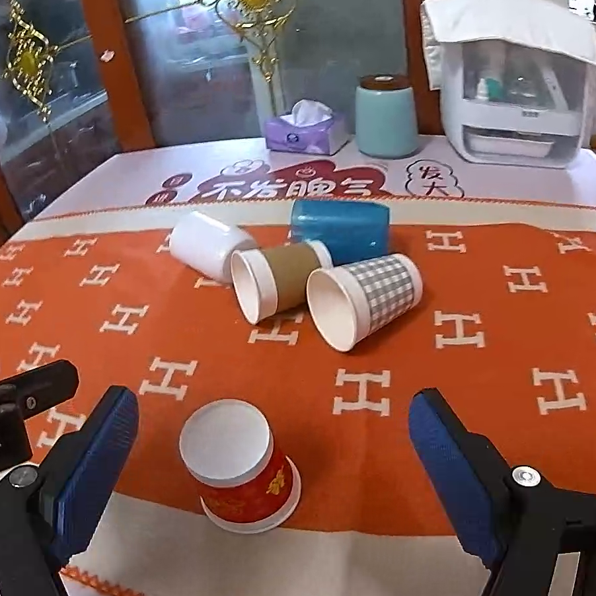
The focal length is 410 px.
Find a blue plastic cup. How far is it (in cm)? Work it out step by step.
Location: (353, 228)
Edges: (291, 232), (388, 232)
Apparent size = 388 - 291 = 97 px
Actual size: about 10.3 cm
Distance = focal length * actual size / apparent size = 410 * 10.3 / 97 = 43.5 cm
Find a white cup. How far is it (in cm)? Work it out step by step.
Location: (202, 243)
Edges: (196, 269), (223, 223)
Apparent size = sqrt((223 - 196)^2 + (269 - 223)^2) = 53 px
Actual size: about 6.1 cm
Distance = focal length * actual size / apparent size = 410 * 6.1 / 53 = 47.2 cm
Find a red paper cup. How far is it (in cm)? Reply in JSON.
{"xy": [246, 478], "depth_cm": 20.6}
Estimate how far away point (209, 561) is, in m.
0.229
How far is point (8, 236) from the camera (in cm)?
128.6
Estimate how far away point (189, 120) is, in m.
0.899
